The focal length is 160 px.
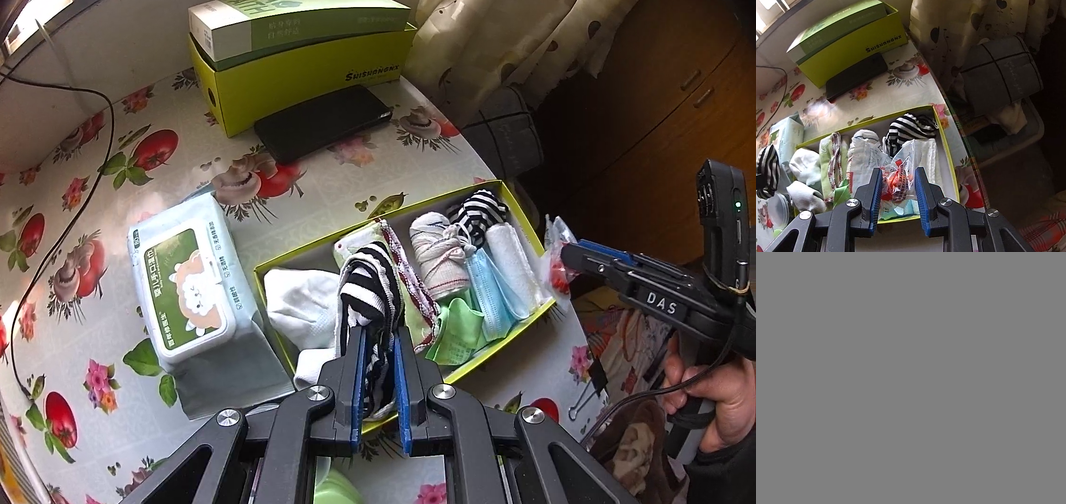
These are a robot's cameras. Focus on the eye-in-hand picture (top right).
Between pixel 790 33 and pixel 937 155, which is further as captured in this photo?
pixel 790 33

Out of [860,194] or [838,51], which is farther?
[838,51]

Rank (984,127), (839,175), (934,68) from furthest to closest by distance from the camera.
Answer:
1. (984,127)
2. (934,68)
3. (839,175)

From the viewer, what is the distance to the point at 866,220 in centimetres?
6.8

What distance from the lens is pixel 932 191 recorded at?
9.1 centimetres

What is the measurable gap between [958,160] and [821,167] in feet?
0.774

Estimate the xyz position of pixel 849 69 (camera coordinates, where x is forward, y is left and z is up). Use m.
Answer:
(0.357, 0.155, 0.146)

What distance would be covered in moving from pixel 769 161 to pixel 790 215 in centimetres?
13.5

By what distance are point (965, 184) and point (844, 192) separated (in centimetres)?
17.4

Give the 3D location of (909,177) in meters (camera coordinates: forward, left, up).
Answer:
(0.128, 0.001, -0.044)

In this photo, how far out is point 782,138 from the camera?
0.241 metres

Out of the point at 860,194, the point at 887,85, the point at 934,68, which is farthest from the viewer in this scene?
the point at 934,68

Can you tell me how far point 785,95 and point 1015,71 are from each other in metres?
0.813

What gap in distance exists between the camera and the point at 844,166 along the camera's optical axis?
0.224 metres

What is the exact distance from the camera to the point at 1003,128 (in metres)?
0.507

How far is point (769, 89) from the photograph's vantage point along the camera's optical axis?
0.462 metres

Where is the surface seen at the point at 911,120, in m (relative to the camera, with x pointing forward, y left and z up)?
(0.222, 0.000, 0.008)

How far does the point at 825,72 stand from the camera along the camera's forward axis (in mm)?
342

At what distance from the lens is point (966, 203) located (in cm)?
19.5

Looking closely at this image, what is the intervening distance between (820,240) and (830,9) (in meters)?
0.532

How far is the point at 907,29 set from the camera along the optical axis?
1.305 ft

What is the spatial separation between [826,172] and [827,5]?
461 mm

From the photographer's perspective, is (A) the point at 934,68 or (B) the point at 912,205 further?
(A) the point at 934,68
